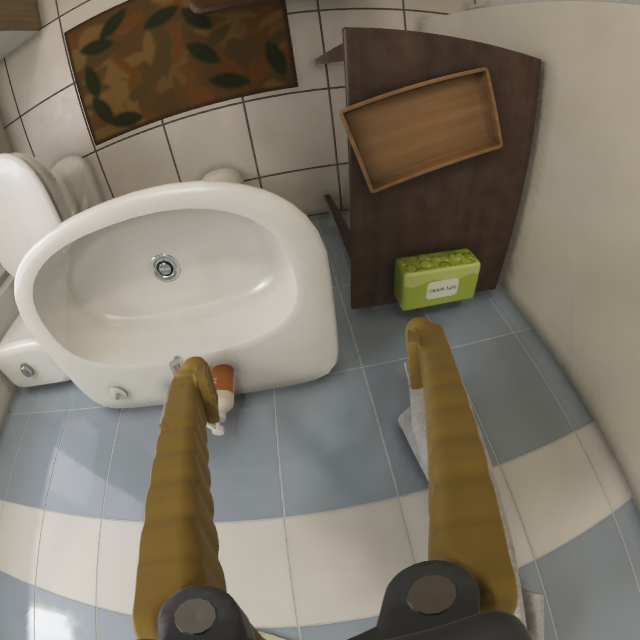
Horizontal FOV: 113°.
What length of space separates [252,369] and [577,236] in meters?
0.734

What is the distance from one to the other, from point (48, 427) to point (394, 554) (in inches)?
36.23

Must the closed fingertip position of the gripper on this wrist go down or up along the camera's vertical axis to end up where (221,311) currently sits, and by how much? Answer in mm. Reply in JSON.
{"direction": "up", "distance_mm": 49}

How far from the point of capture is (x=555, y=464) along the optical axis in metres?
0.467

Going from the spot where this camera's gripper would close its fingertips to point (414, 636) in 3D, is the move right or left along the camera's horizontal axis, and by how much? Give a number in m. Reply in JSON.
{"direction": "right", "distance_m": 0.022}

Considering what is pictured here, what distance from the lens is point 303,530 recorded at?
469 millimetres

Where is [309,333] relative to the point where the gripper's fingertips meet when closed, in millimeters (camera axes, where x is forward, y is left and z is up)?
(362, 11, 7)

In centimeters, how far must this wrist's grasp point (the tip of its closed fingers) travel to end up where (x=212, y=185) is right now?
29.3

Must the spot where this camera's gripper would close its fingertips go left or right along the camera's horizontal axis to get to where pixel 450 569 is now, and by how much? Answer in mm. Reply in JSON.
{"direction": "right", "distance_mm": 33}

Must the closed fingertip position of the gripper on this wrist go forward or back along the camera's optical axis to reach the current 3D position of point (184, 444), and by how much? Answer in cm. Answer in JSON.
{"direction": "back", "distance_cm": 11.4}

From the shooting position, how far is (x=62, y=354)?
0.536 m

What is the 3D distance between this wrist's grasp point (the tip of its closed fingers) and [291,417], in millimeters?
444

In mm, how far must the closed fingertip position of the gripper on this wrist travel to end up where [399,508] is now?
408

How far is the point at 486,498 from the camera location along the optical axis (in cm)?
6.5

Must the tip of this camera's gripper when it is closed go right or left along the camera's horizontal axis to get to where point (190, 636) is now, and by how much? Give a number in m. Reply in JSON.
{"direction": "left", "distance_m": 0.016}

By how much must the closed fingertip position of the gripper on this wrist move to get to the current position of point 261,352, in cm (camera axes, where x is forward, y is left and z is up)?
(37.9, 10.4, -3.1)

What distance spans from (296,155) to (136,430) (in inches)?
41.25

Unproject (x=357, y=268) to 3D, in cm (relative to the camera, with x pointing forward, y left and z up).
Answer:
(71.0, -8.3, 11.5)

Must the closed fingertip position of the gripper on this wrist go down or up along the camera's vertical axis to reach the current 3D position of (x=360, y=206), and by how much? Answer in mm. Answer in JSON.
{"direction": "up", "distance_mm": 255}

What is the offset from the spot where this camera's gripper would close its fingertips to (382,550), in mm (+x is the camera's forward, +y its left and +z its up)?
(197, -110, -344)
